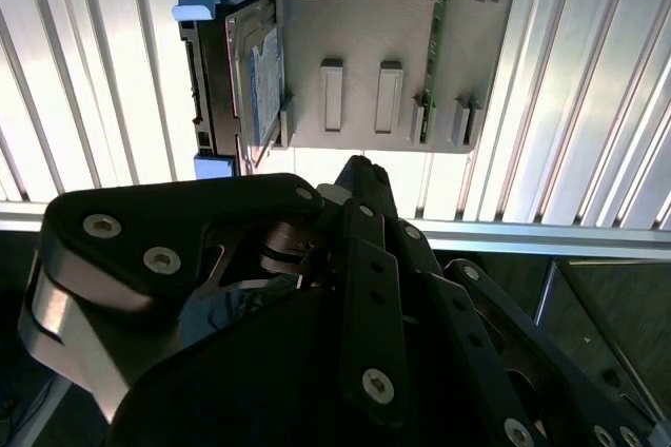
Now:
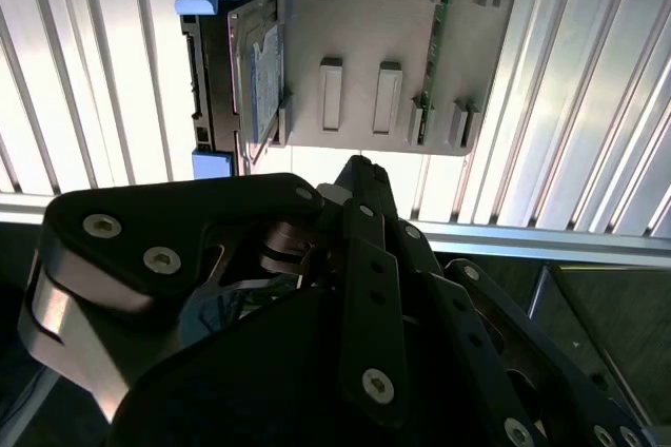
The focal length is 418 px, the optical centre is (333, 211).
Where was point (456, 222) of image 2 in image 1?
[461, 220]
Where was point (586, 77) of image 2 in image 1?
[589, 70]
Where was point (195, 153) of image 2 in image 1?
[197, 157]
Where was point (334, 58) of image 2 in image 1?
[334, 59]
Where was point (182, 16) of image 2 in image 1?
[180, 22]
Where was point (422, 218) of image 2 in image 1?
[427, 217]
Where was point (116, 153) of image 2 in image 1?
[121, 159]
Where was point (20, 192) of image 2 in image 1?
[27, 201]
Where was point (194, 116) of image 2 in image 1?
[195, 121]
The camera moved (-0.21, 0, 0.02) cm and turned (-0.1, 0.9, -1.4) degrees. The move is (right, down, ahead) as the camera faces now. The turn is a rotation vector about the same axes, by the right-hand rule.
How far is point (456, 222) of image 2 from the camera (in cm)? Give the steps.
In image 1: (461, 220)
Lens distortion: small
Without the rotation = (461, 220) rotated by (0.1, -0.9, 1.4) degrees = (454, 222)
Disparity in x = 454 - 456 = -2 px, too small to triangulate
Depth by eye ≈ 42.0 cm
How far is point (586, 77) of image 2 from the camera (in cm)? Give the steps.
In image 1: (589, 70)
Lens distortion: small
Without the rotation = (589, 70) rotated by (0.1, -0.9, 1.4) degrees = (584, 77)
Disparity in x = 584 - 586 = -2 px, too small to triangulate
Depth by eye ≈ 33.7 cm
